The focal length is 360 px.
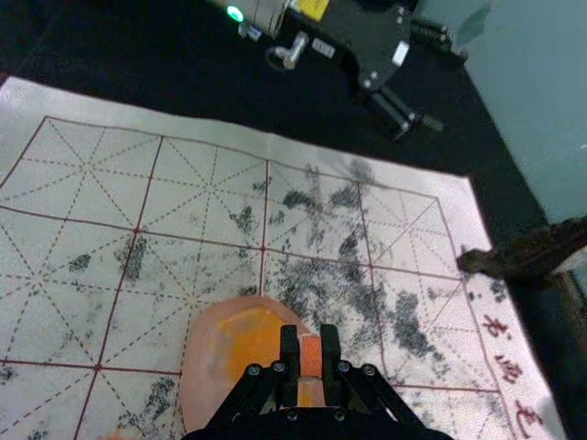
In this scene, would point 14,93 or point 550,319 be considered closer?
point 14,93

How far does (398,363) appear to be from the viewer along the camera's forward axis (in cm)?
27.8

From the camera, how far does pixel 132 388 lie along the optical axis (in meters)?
0.218

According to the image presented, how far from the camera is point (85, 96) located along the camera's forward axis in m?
0.337

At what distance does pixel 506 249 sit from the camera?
0.327m

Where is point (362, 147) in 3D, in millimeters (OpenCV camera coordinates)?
(82, -84, 413)

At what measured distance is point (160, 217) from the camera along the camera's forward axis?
0.288 metres

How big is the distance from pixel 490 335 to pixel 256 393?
271 millimetres

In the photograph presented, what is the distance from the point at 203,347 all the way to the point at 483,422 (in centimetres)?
21.7

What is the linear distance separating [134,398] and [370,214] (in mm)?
250

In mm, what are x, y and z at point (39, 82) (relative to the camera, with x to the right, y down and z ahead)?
(-233, -127, 331)

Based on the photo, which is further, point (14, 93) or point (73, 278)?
point (14, 93)

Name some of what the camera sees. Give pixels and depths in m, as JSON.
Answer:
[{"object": "dish", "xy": [204, 386], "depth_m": 0.221}]

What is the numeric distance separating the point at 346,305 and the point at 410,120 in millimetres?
153

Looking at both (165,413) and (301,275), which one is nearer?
(165,413)

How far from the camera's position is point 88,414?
0.204 meters

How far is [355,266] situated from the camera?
31.7cm

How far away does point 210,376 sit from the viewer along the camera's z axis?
0.735 ft
